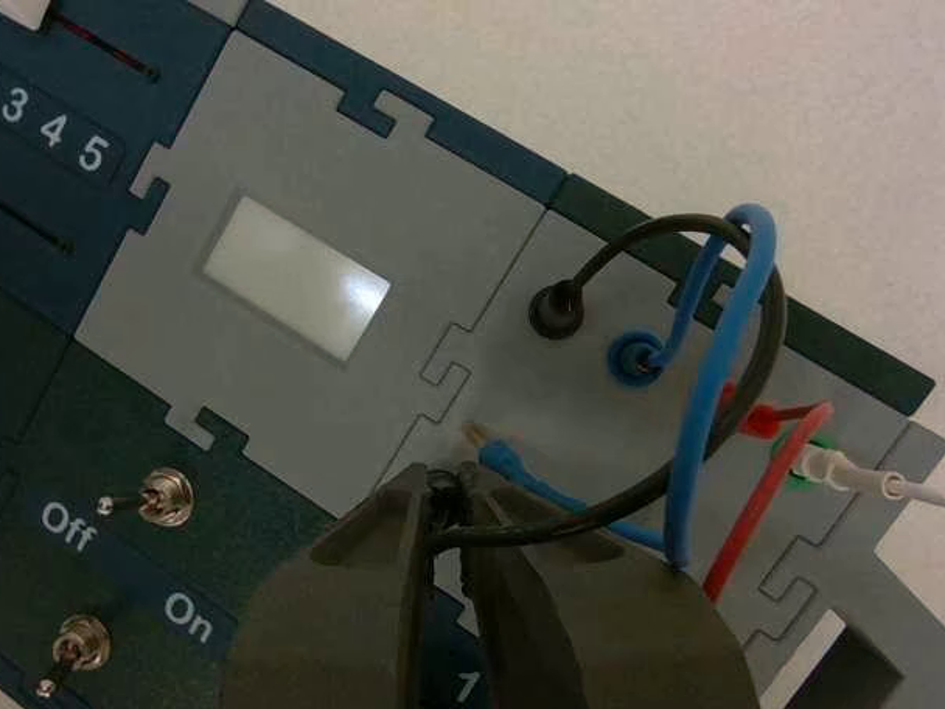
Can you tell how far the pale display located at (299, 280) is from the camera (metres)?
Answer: Its depth is about 0.183 metres.
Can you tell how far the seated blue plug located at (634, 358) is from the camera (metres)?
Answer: Its depth is about 0.164 metres.
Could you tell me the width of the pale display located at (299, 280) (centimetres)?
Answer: Maybe 2.5 centimetres.
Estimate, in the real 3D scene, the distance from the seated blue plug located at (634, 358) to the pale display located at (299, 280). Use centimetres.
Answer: Best guess: 9.1 centimetres.
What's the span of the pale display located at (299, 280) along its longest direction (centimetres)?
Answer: Approximately 5.0 centimetres.
